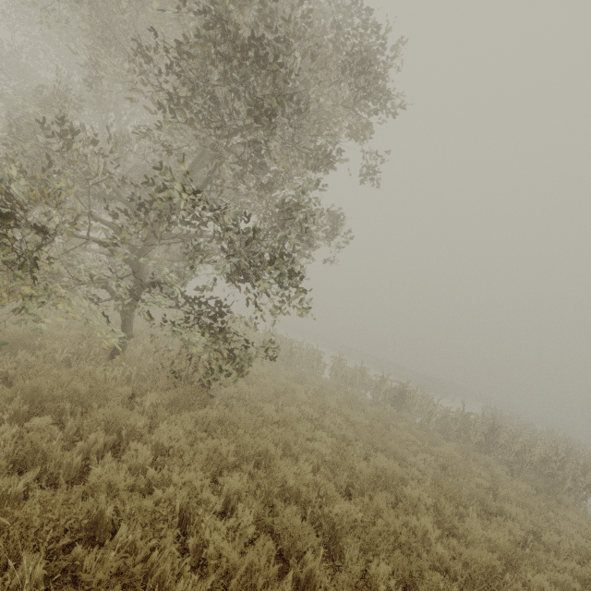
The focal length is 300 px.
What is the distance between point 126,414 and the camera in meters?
5.39

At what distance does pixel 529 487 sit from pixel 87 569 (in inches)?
502

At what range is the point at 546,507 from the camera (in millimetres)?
9031

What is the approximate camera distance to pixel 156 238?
601 centimetres

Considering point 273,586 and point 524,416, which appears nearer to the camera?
point 273,586

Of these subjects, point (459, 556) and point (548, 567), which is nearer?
point (459, 556)

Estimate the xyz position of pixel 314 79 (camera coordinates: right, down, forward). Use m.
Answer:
(0.29, -3.36, 4.60)

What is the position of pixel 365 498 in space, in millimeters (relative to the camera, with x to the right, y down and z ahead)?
(1194, 3473, 5062)

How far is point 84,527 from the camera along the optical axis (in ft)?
10.7

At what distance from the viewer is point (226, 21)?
12.3 ft

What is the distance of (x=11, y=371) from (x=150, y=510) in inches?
190

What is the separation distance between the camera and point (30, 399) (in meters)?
4.87

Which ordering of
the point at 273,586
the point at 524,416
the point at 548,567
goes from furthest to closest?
the point at 524,416 → the point at 548,567 → the point at 273,586

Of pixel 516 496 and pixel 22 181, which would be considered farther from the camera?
pixel 516 496

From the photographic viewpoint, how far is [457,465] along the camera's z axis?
9.41 metres

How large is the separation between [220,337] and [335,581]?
479cm

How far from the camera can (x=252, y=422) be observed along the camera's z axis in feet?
22.1

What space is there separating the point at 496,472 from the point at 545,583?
6823mm

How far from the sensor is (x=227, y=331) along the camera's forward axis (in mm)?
7039

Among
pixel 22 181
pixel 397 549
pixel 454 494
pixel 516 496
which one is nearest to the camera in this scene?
pixel 22 181

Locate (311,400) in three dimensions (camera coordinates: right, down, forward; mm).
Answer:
(558, 3619, 10203)

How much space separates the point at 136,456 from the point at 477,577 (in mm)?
5662
